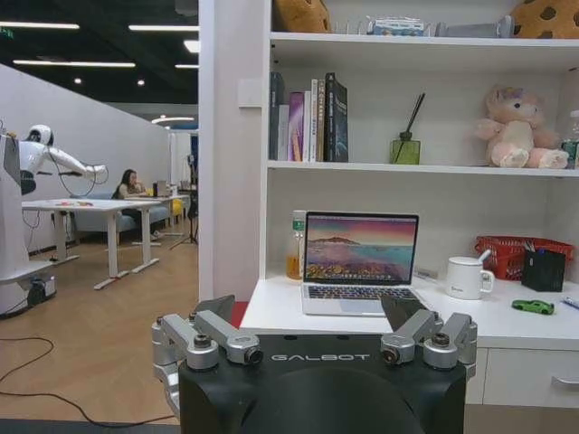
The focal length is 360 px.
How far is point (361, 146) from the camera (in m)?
1.215
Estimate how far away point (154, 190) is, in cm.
516.9
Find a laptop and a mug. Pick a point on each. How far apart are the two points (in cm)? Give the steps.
Laptop: at (358, 255), depth ≈ 95.4 cm
Mug: at (469, 280), depth ≈ 89.9 cm
Difference across the image ≈ 27.7 cm
Depth difference = 95.4 − 89.9 = 5.5 cm
Straight-line distance = √(difference across the image² + depth difference²) = √(27.7² + 5.5²) = 28.2 cm
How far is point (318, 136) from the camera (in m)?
1.025
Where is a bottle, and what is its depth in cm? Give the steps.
Position in the image: (294, 255)
Edge pixels: (294, 278), (296, 210)
Size in pixels = √((296 − 294)² + (278 − 210)²) = 68 px
Real size ≈ 20.3 cm
Distance = focal length × real size / size in pixels = 360 × 20.3 / 68 = 107.5 cm
